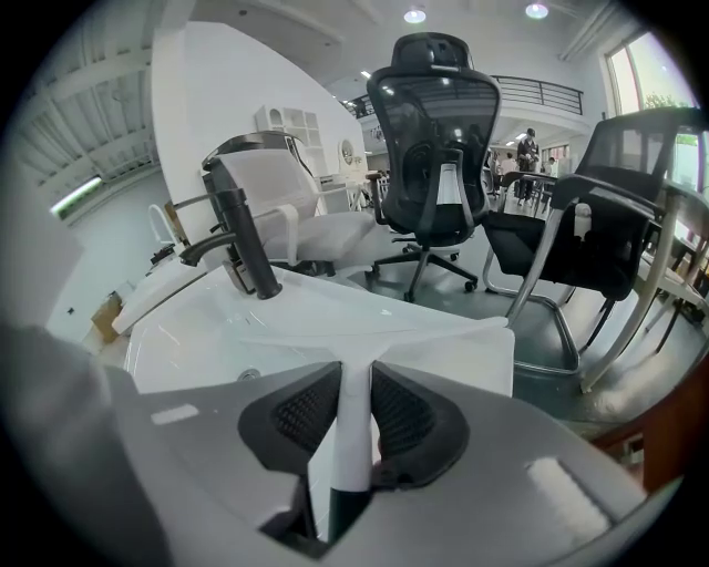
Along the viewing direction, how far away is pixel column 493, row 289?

Around 75.9 centimeters

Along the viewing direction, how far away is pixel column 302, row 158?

Around 102.5 centimeters

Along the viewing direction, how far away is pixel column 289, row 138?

Around 87.8 centimeters

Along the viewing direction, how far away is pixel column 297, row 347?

Around 15.7 centimeters

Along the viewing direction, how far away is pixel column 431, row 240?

Around 66.1 centimeters

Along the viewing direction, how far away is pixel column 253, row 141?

Around 66.4 centimeters

